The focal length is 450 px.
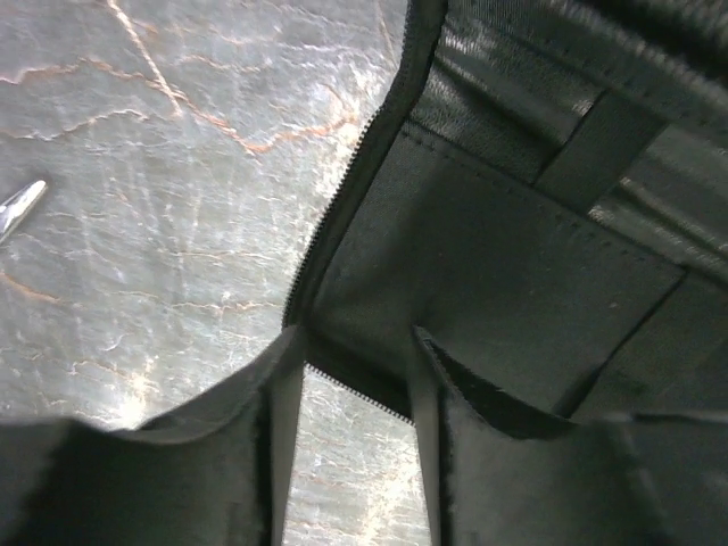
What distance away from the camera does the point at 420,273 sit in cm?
14.9

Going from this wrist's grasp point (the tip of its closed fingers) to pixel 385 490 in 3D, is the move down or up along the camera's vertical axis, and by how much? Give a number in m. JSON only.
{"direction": "down", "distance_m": 0.076}

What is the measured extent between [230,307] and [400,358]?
0.073 metres

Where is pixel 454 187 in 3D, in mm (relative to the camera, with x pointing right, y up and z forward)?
(28, 27, 136)

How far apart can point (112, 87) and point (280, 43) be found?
0.224ft

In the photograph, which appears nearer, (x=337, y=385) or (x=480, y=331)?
(x=480, y=331)

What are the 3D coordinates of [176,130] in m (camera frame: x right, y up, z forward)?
(-0.066, 0.052, 0.159)

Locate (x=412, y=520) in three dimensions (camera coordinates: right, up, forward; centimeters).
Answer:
(2.3, -11.1, 19.9)

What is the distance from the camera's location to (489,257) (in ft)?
0.460

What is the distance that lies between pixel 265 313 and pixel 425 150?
0.294 feet

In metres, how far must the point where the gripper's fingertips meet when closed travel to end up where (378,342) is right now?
0.016

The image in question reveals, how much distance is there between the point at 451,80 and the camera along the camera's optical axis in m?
0.126

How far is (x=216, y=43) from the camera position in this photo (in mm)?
144

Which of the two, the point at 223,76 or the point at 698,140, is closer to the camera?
the point at 698,140

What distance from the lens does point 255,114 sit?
0.149 meters

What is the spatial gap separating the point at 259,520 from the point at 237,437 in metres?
0.023

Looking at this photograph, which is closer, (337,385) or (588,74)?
(588,74)

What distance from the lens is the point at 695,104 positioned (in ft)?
0.347

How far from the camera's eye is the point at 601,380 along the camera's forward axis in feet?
0.473

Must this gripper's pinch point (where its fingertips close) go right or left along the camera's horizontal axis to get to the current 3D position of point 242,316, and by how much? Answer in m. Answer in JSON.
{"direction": "left", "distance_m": 0.047}

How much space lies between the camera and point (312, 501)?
0.694 feet

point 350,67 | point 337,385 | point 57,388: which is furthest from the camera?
point 57,388

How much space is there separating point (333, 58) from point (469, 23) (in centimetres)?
4.1

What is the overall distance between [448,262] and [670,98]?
0.072 m

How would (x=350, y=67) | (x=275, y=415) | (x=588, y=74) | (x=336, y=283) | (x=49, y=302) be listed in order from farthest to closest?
(x=49, y=302) → (x=336, y=283) → (x=350, y=67) → (x=588, y=74) → (x=275, y=415)

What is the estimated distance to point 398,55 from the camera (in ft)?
0.429

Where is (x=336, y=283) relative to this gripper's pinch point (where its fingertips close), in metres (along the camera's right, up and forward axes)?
(-0.007, 0.017, 0.011)
